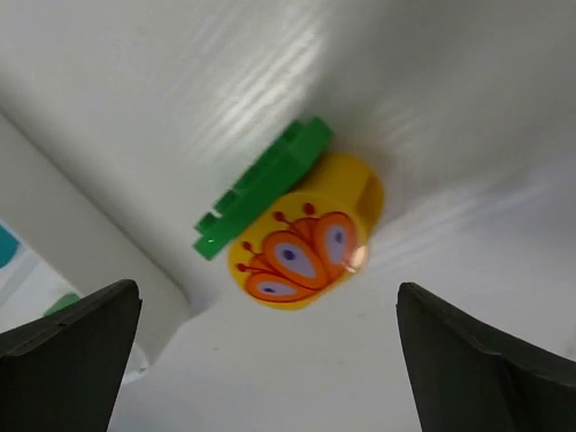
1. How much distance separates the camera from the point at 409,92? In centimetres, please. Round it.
15 cm
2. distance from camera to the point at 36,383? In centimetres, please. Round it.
9 cm
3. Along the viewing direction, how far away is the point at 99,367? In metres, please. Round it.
0.12 m
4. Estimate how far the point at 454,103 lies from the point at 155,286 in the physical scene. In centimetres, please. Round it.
17 cm
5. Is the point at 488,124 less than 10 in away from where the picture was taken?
yes
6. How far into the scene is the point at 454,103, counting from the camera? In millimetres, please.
146 mm
